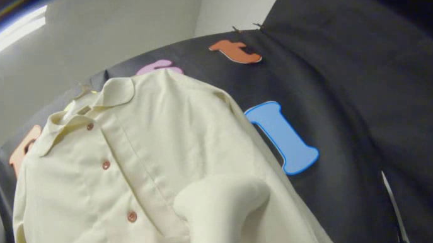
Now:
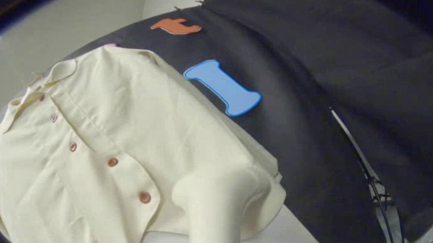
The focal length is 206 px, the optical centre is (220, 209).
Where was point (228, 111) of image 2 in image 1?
[285, 168]
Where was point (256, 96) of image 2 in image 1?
[314, 153]
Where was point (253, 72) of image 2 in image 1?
[312, 121]
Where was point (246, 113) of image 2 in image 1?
[303, 172]
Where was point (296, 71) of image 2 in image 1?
[354, 125]
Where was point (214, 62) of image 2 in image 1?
[275, 105]
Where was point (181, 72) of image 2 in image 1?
[245, 116]
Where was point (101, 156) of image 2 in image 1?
[169, 235]
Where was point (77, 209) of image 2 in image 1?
out of view
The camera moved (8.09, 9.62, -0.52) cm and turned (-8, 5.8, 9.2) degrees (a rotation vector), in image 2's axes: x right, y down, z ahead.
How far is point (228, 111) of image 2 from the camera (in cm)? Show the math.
Same point in image 1: (285, 168)
Lens distortion: too large to triangulate
Depth ≈ 60.3 cm
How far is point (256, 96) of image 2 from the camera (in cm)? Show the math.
Same point in image 1: (314, 153)
Lens distortion: too large to triangulate
Depth ≈ 60.4 cm
